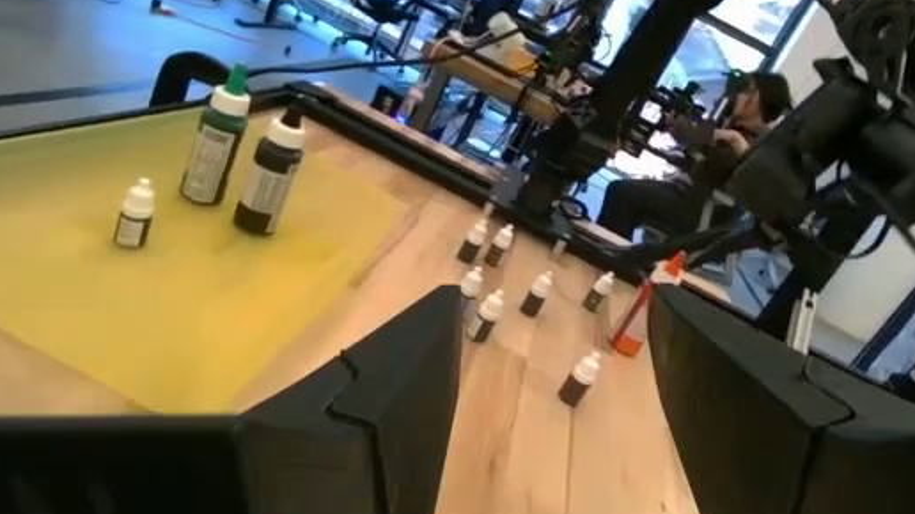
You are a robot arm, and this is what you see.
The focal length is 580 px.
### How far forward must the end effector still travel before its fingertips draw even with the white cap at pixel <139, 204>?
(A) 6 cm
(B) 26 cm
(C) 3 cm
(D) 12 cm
B

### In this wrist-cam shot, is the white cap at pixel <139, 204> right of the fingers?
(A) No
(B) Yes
A

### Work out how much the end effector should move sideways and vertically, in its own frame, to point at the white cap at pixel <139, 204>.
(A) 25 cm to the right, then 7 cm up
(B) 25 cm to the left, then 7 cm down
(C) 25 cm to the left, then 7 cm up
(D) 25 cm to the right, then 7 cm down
B

